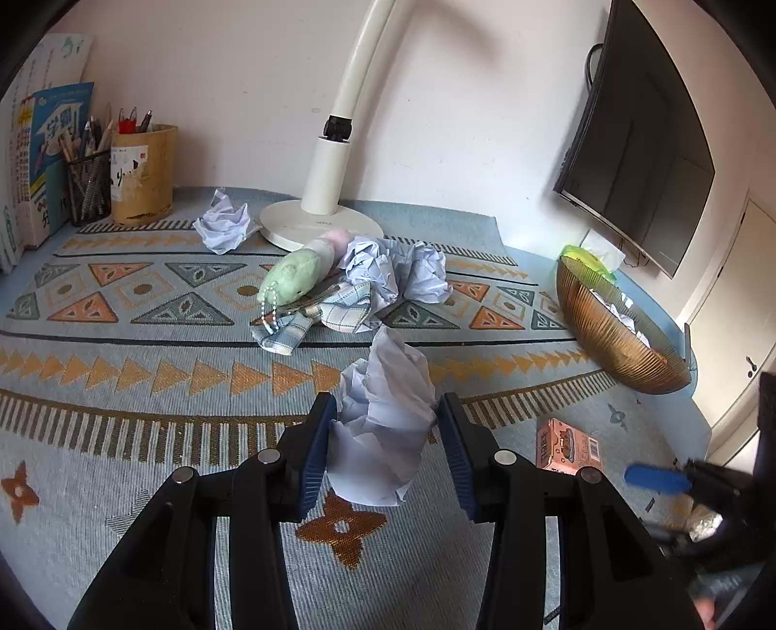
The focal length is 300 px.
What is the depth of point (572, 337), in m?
0.345
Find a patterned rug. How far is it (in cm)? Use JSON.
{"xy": [146, 388], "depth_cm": 13.3}
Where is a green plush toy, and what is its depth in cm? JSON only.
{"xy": [291, 281], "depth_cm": 18.7}
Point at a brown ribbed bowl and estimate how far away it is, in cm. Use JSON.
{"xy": [616, 335], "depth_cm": 23.6}
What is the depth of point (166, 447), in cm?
11.5
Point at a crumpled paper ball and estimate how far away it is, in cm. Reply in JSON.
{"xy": [383, 422], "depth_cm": 10.2}
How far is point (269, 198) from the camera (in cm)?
38.3
